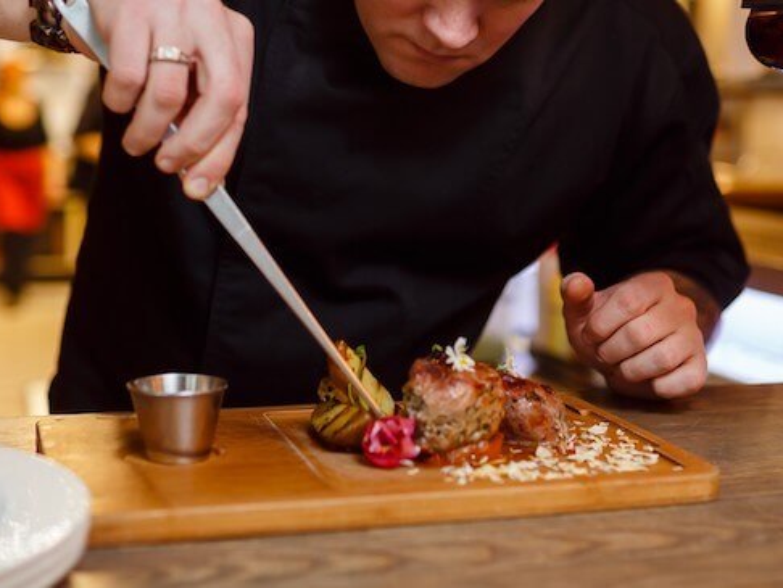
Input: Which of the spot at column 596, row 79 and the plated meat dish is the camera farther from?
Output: Looks like the spot at column 596, row 79.
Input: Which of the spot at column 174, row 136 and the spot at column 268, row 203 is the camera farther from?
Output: Looks like the spot at column 268, row 203.
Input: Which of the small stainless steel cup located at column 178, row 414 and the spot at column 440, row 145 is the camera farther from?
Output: Looks like the spot at column 440, row 145.
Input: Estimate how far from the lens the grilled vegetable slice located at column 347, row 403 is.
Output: It's roughly 1.48 metres from the lens.
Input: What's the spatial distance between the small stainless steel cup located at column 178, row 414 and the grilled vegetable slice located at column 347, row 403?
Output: About 0.14 metres.
